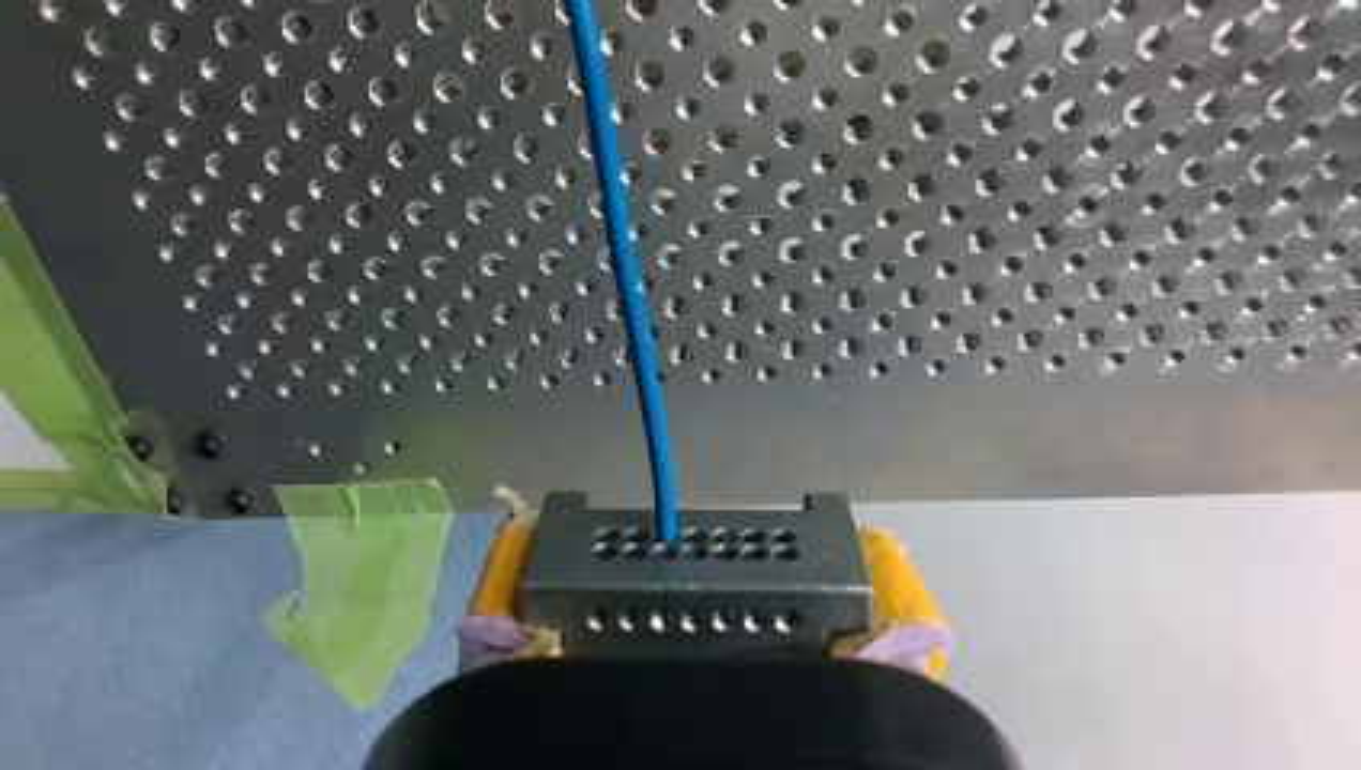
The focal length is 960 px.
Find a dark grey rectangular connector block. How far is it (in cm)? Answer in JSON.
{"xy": [749, 588], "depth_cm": 11.0}
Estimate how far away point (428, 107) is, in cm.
29.1
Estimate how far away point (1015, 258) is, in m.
0.314
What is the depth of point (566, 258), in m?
0.321
